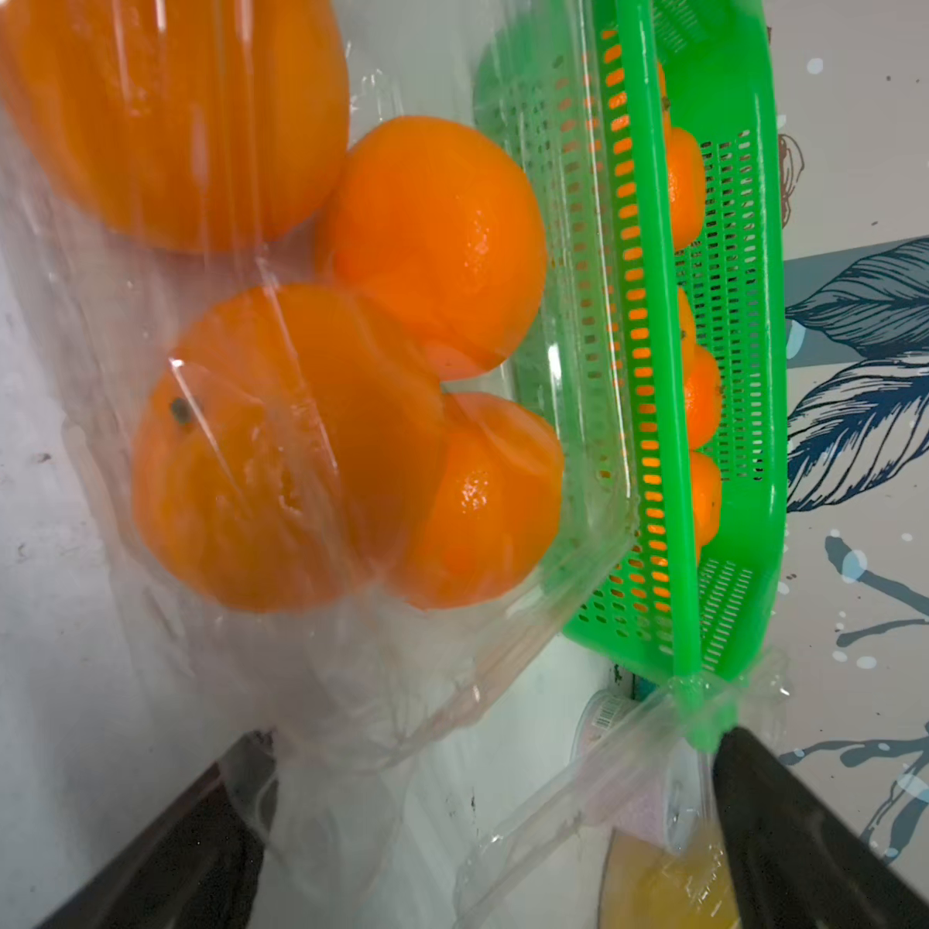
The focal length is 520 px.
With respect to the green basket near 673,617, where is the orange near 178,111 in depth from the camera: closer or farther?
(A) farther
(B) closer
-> (B)
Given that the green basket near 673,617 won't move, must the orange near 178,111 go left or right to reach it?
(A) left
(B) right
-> (B)
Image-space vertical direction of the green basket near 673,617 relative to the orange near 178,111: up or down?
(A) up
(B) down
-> (B)
